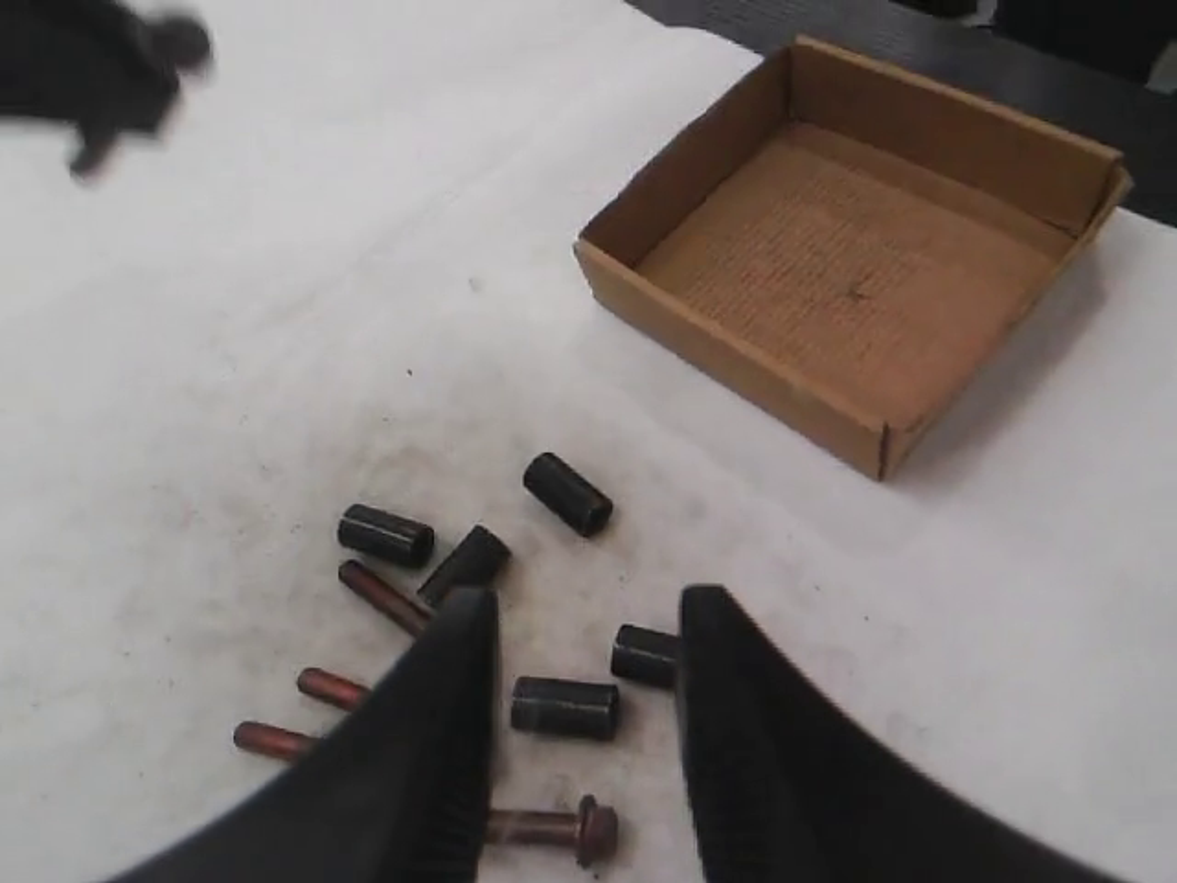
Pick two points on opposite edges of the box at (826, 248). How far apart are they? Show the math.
Real size ~ 15.9 cm
Opposite edges: (715, 378), (962, 90)
Size in pixels = sqrt((962 - 715)**2 + (378 - 90)**2) = 379 px
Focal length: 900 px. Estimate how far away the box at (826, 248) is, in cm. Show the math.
Distance = focal length * real size / size in pixels = 900 * 15.9 / 379 = 37.8 cm
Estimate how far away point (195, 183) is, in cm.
50.9
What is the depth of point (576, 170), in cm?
45.2
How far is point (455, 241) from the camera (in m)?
0.44
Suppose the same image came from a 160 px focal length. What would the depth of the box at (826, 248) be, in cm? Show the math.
Distance = focal length * real size / size in pixels = 160 * 15.9 / 379 = 6.7 cm
